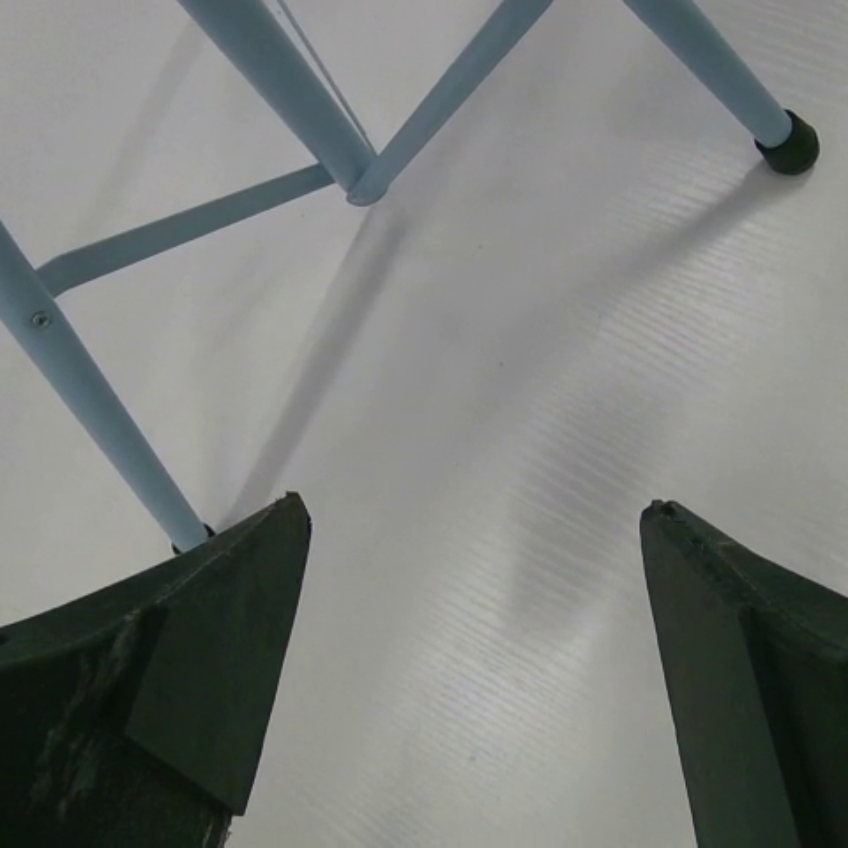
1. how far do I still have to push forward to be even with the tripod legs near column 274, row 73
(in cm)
Approx. 14.0 cm
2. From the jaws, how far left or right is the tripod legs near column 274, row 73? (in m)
0.065 m to the left
